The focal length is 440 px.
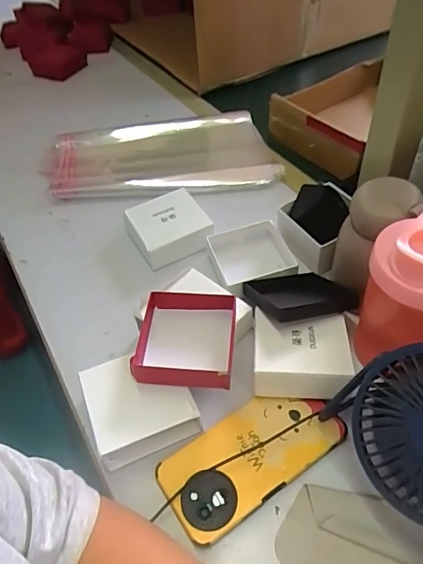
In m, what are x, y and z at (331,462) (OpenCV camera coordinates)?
(0.107, 0.160, 0.391)

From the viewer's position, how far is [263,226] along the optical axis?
0.576 meters

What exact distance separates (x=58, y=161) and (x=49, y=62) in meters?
0.442

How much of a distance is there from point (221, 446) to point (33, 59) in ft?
3.408

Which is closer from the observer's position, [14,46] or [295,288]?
[295,288]

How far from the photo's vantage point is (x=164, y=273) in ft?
1.904

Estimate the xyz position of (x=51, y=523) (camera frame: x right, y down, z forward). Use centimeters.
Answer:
(-11.0, 16.6, 30.3)

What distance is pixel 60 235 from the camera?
639 millimetres

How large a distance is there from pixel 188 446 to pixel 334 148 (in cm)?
47.8

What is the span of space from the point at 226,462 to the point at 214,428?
3.6 centimetres

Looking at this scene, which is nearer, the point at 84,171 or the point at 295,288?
the point at 295,288

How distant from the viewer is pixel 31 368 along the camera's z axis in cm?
147.0

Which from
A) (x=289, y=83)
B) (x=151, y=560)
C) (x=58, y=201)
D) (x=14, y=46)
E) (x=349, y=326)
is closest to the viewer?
(x=151, y=560)

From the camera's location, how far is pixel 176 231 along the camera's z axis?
56.4 centimetres

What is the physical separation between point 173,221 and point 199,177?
120mm

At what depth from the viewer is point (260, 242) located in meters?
0.592

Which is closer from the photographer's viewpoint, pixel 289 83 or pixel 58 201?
pixel 58 201

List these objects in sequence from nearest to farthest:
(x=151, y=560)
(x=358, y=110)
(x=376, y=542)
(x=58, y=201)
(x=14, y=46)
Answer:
(x=151, y=560) < (x=376, y=542) < (x=58, y=201) < (x=358, y=110) < (x=14, y=46)

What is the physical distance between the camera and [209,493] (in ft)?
1.231

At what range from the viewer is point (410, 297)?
34.0cm

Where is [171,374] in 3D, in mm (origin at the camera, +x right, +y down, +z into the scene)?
(-35, 82, 391)

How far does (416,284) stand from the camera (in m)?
0.333

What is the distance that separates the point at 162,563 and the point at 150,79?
33.46 inches
